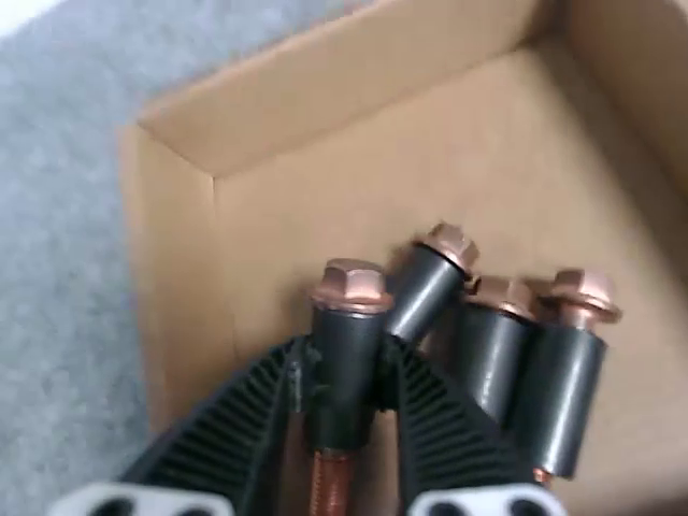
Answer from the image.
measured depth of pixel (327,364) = 114 mm
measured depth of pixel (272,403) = 96 mm
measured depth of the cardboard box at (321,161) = 180 mm
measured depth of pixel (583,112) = 159 mm
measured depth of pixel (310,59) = 153 mm
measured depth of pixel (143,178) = 148 mm
